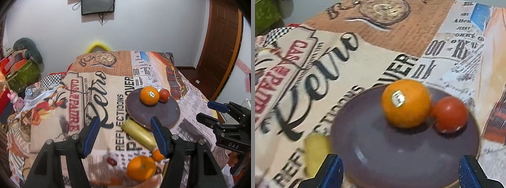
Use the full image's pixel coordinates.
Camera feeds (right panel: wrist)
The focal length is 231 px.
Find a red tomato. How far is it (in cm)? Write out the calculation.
Location: (450, 114)
Opposite edges: (444, 97), (455, 133)
Span in the image = √((455 − 444)² + (133 − 97)²) = 38 px
Actual span ≈ 4.8 cm
Distance = focal length × actual span ÷ span in the image = 231 × 4.8 ÷ 38 = 29.2 cm
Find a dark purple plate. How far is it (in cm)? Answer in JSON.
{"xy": [376, 155], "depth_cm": 28.2}
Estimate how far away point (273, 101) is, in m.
0.370
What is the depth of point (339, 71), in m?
0.420
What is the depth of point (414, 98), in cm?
28.7
